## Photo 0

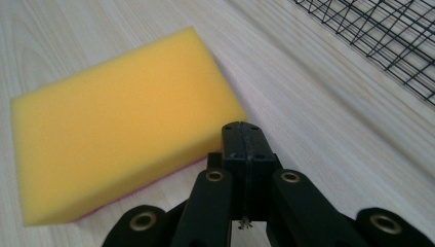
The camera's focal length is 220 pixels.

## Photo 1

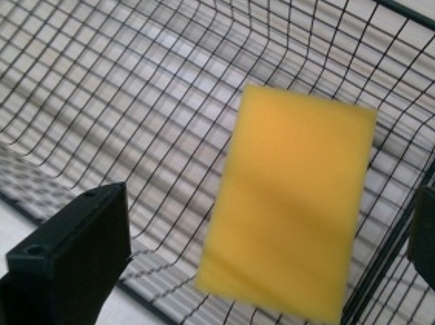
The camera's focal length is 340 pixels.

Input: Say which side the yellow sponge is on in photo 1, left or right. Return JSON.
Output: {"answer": "right"}
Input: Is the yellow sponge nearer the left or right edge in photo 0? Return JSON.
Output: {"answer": "left"}
